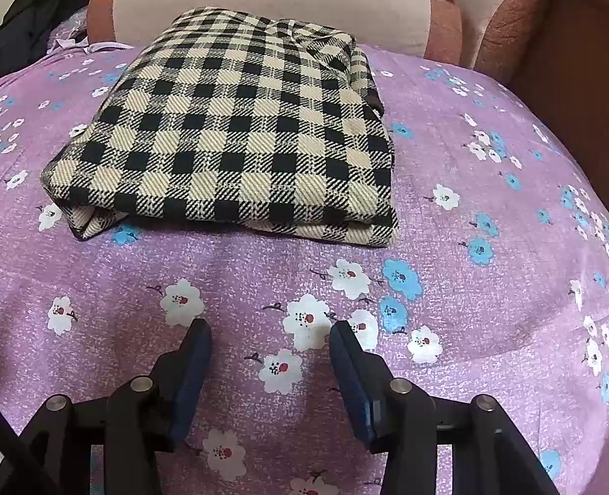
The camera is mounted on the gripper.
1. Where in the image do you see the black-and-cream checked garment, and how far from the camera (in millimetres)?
245,126, 158 millimeters
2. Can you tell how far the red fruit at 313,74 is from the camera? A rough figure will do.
Red fruit not visible.
